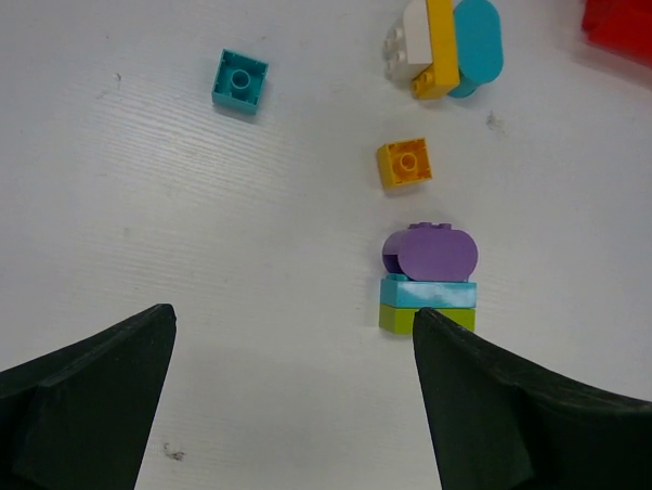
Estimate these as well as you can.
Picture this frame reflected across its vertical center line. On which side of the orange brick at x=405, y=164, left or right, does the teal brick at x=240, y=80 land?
Right
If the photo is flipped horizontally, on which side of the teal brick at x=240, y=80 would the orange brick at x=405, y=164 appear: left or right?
Left
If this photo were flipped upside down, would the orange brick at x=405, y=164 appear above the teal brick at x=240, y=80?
Yes
